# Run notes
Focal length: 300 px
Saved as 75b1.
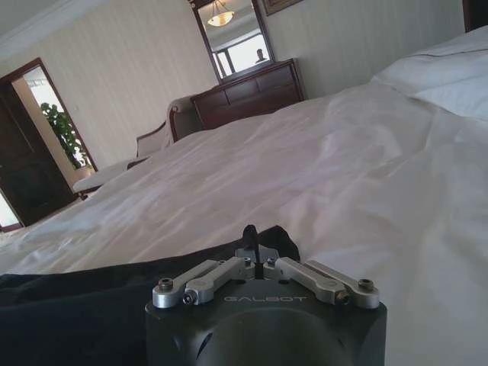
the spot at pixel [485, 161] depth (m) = 0.34
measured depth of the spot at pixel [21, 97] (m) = 4.48
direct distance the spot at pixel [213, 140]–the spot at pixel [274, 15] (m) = 2.58
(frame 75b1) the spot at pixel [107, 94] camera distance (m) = 4.01
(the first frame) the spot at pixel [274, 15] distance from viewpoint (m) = 3.17
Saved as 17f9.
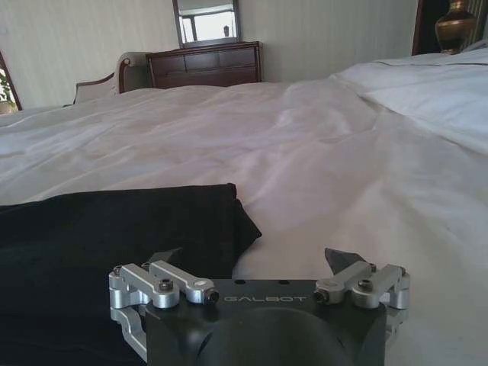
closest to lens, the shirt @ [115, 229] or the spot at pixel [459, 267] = spot at pixel [459, 267]
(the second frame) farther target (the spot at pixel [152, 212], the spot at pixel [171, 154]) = spot at pixel [171, 154]
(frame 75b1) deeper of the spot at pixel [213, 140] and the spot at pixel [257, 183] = spot at pixel [213, 140]
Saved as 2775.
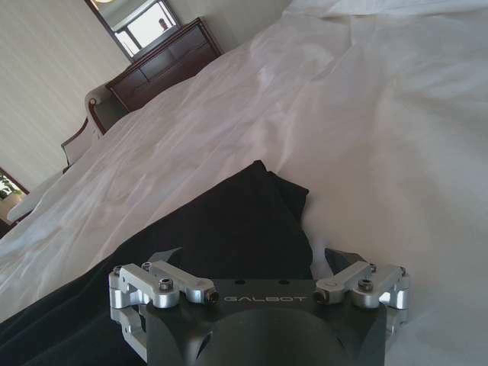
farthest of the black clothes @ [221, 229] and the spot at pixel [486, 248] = black clothes @ [221, 229]
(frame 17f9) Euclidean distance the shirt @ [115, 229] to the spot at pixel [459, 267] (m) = 0.27
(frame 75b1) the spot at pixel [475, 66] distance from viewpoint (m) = 0.58
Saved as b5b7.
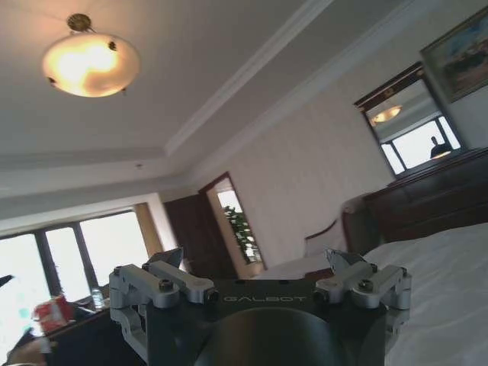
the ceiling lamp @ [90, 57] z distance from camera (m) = 1.72
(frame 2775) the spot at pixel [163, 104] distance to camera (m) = 1.17
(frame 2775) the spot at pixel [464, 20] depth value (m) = 0.35
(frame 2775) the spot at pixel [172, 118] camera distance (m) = 0.86
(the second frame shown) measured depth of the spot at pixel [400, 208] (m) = 0.26
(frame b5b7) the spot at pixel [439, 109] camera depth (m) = 2.88
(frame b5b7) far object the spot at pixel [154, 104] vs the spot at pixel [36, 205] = spot at pixel [36, 205]
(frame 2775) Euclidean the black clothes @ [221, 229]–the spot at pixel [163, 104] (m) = 0.99
